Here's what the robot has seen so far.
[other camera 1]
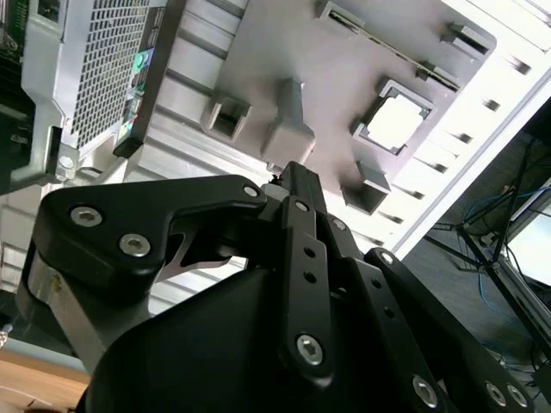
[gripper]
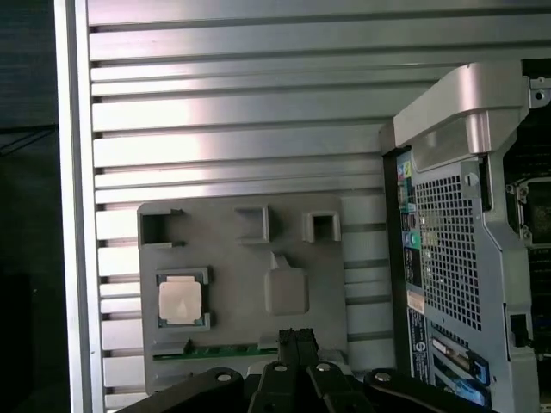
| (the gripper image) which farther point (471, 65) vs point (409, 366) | point (409, 366) |
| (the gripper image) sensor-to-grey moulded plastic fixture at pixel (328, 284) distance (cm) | 36.9 |
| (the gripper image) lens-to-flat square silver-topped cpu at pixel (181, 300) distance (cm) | 34.9 |
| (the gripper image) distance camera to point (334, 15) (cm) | 38.4 |
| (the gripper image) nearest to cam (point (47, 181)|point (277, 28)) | point (277, 28) |
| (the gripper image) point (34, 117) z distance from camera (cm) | 122.4 |
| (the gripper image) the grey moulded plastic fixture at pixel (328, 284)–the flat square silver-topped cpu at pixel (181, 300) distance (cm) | 15.5 |
